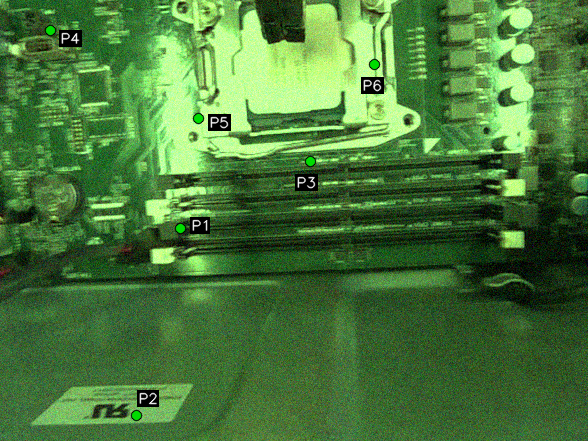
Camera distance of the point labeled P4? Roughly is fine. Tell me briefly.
It's 0.20 m away.
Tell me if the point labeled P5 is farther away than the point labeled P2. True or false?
true
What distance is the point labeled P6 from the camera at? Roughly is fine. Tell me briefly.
Roughly 0.18 m.
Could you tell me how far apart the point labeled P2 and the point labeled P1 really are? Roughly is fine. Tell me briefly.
About 0.10 m, straight-line.
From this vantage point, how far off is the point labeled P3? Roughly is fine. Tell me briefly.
Estimated at 0.19 m.
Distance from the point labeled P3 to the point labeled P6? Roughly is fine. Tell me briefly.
Around 0.05 m.
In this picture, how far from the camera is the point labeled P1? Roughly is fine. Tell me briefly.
I'd say 0.19 m.
